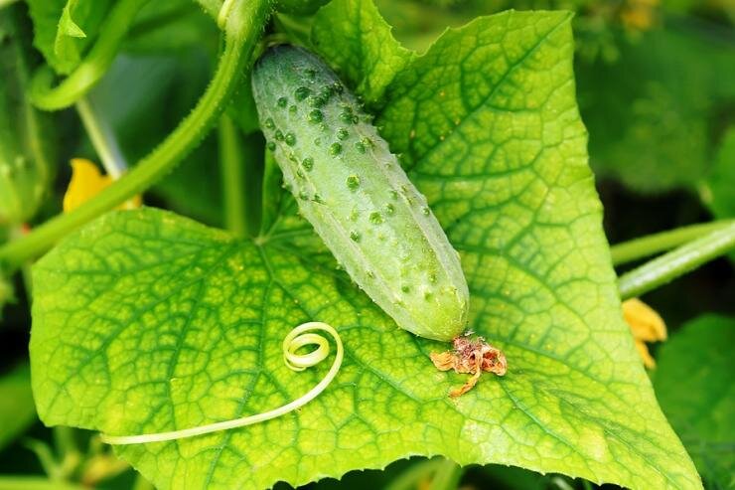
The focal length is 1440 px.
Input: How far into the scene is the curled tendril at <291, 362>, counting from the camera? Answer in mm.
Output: 395mm.
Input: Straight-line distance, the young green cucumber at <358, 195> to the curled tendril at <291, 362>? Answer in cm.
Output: roughly 4.9cm
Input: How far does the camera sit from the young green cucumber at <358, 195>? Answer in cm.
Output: The depth is 38.8cm.
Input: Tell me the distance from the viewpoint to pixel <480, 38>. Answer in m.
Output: The camera is 0.420m from pixel <480, 38>.
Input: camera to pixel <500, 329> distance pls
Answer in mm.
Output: Looks like 411mm.
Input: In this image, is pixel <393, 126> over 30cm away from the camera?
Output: yes
